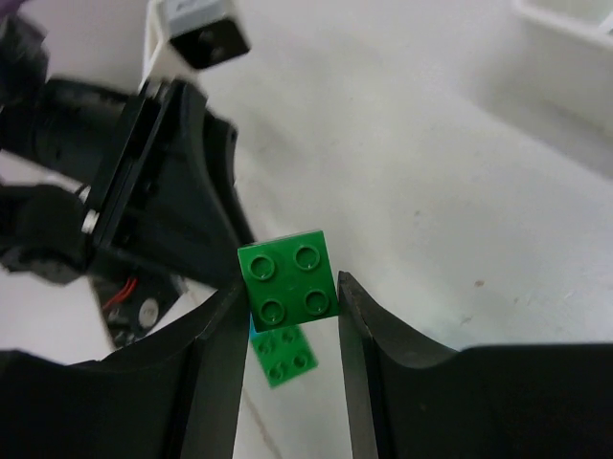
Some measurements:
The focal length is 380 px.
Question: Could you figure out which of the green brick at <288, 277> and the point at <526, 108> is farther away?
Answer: point at <526, 108>

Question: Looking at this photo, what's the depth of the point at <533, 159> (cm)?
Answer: 26.7

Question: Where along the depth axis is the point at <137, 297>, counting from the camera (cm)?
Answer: 43.0

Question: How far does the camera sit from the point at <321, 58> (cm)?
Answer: 39.7

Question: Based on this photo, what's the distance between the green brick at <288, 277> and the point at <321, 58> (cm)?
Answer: 32.9

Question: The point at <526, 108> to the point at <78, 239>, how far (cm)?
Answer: 40.2

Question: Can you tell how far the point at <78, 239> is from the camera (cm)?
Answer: 35.7

